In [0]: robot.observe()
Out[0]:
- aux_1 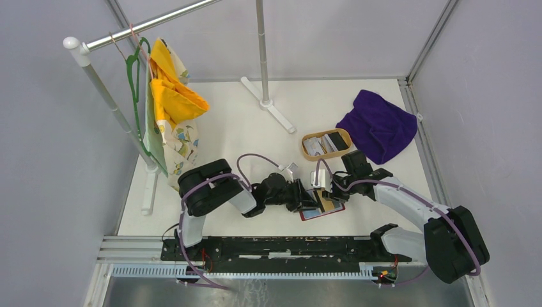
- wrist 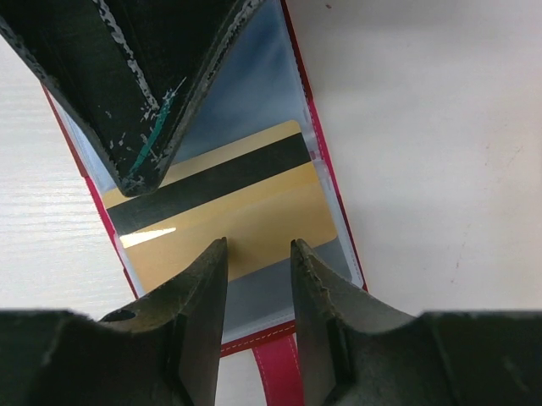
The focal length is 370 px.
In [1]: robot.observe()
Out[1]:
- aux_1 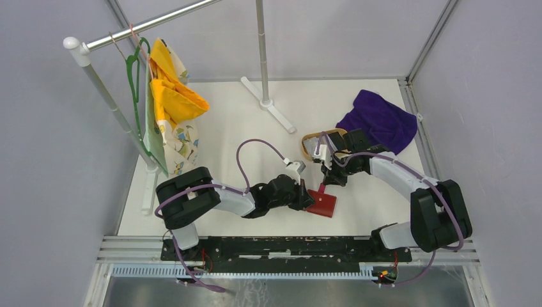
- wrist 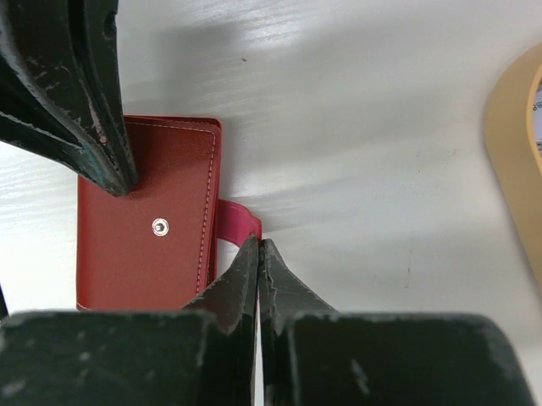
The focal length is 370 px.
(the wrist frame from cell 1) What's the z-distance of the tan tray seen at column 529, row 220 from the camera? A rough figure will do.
Around 16 centimeters

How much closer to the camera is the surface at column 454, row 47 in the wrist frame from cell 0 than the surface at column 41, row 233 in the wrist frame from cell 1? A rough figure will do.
4 centimeters

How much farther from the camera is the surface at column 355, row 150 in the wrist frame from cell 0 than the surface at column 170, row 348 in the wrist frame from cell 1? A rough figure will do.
14 centimeters

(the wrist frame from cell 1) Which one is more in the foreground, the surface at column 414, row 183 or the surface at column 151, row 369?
The surface at column 151, row 369

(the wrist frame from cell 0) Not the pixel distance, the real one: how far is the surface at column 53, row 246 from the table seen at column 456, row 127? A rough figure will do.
Around 19 centimeters

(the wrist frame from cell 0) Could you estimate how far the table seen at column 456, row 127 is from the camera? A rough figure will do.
Around 17 centimeters

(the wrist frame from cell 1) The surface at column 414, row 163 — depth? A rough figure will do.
Around 19 centimeters

